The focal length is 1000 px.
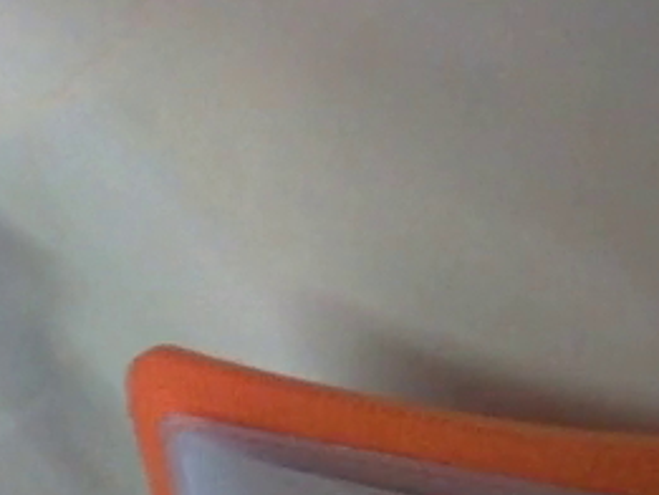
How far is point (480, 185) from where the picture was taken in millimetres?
108

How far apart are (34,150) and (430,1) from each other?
0.113 metres

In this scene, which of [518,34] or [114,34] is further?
[114,34]

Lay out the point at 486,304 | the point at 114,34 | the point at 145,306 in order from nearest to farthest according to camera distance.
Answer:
the point at 486,304 < the point at 114,34 < the point at 145,306

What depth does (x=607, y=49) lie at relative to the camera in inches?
3.55

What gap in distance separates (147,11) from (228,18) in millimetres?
19

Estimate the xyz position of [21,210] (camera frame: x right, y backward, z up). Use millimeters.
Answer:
(-66, -210, 8)

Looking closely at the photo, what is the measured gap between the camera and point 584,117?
0.095 m

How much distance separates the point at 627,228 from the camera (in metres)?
0.096

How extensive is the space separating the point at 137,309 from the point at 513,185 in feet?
0.329

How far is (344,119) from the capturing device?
0.120 meters

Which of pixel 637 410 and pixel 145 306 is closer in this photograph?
pixel 637 410

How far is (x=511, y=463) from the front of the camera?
0.309 feet

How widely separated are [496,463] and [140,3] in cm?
8.5

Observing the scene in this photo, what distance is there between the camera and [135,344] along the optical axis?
0.194 m

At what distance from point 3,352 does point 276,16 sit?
0.175 meters

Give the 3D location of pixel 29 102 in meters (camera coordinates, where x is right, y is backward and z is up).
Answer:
(-0.057, -0.185, 0.027)

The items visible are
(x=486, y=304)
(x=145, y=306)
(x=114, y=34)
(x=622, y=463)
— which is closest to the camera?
(x=622, y=463)

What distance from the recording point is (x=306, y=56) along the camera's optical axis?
0.120 metres

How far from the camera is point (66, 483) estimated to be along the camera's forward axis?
0.272 meters

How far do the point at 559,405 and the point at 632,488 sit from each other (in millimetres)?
24

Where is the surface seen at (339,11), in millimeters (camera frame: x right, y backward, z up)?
(1, -113, 26)
